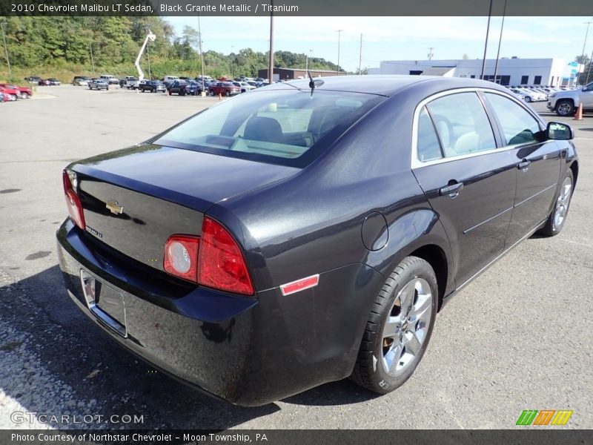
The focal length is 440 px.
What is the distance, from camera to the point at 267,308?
1668mm

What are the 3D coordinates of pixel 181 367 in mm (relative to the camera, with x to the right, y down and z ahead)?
(-483, 608, 1830)

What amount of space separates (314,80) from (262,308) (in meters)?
2.06

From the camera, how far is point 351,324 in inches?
78.0

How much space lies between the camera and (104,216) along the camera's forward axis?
2.14m

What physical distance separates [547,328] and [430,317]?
106 cm

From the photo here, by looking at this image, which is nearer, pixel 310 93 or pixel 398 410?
pixel 398 410

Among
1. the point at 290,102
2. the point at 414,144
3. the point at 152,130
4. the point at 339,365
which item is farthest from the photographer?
the point at 152,130

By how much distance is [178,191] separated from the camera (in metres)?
1.82

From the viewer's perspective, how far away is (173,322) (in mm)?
1762

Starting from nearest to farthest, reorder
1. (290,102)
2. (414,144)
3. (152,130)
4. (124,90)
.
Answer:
(414,144) → (290,102) → (152,130) → (124,90)

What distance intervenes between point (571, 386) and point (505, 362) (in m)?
0.34

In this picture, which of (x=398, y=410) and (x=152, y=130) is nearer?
(x=398, y=410)

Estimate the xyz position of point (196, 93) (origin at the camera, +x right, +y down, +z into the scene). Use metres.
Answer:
(-11.35, -14.53, 49.28)

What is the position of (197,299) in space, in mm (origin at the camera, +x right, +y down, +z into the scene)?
(-388, 301, 1710)

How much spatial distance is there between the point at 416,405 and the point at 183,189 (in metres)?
1.62

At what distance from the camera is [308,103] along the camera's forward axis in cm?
277

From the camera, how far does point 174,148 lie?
2576 millimetres

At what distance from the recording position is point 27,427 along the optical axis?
6.91ft

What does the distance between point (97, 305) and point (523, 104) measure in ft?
12.1

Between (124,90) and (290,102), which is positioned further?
(124,90)

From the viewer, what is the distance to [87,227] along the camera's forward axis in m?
2.33

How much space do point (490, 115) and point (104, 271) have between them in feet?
9.17
